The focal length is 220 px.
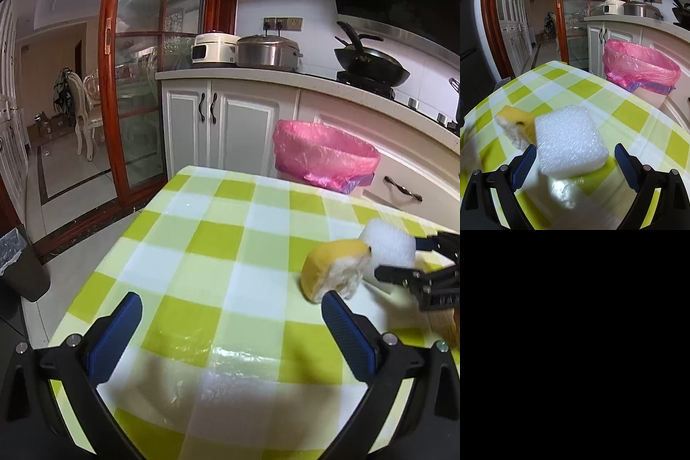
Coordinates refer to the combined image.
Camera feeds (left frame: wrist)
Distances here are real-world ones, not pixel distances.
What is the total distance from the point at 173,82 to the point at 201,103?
0.23 meters

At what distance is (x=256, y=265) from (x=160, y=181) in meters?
1.35

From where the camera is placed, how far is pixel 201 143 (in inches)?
37.15

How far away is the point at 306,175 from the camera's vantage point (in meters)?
0.39

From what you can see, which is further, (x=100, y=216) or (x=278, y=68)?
(x=100, y=216)

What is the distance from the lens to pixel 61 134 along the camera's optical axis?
9.818ft

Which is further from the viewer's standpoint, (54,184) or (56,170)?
(56,170)

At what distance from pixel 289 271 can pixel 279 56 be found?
0.97 m

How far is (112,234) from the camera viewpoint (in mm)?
1126

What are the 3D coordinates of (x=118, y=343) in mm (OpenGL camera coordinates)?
(-50, -50, -78)

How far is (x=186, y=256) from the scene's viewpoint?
231mm

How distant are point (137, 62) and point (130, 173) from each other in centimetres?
70.7

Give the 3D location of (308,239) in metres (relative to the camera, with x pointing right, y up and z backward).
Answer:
(0.098, -0.012, -0.260)

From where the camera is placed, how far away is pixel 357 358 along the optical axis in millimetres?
65

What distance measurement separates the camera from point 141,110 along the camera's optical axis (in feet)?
3.61

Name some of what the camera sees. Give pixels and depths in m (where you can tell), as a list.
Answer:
- small dark floor bin [17,262]
- pink-lined trash bin [325,160]: 0.351 m
- yellow scrap [332,270]: 0.165 m
- glass door [133,116]
- foam block [388,247]: 0.183 m
- counter [338,84]: 0.419 m

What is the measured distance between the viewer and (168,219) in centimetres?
27.7
